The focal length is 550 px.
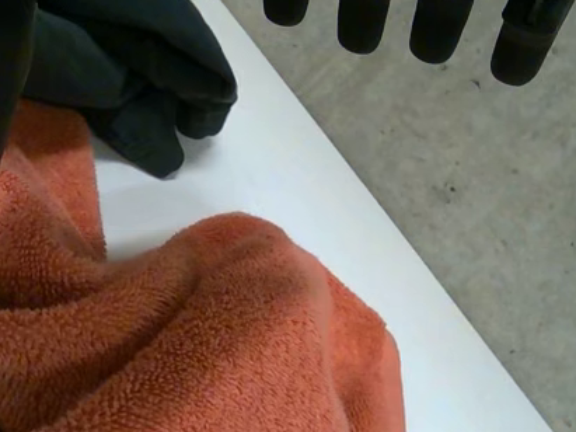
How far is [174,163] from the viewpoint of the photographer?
37.1 centimetres

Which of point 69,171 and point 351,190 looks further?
point 351,190

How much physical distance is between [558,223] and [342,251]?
24.3 centimetres

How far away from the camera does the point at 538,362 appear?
61.9 centimetres

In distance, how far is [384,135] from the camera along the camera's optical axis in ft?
2.181

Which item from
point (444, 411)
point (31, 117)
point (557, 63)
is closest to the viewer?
point (31, 117)

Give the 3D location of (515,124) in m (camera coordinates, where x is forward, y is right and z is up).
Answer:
(0.600, 0.239, 0.097)

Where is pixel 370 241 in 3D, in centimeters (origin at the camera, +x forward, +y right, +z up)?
(57.9, 8.5, -2.7)

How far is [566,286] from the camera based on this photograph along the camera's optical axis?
0.596m

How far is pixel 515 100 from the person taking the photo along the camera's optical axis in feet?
1.959

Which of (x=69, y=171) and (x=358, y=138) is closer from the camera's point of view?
(x=69, y=171)

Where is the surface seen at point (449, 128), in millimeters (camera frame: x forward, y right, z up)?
(631, 179, 97)

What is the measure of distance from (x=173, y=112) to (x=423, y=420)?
0.983ft

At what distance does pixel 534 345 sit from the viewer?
0.618m

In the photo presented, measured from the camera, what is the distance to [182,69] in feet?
0.956

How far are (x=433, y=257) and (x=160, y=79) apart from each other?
45.2 cm

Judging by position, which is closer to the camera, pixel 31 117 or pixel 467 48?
pixel 31 117

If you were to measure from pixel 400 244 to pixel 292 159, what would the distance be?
0.164 m

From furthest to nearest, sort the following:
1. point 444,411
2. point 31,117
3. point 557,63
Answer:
point 557,63, point 444,411, point 31,117

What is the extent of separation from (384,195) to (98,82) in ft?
1.520

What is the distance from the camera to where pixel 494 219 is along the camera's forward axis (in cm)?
62.2

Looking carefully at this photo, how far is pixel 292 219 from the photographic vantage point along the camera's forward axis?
499 mm

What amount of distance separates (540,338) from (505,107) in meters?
0.256
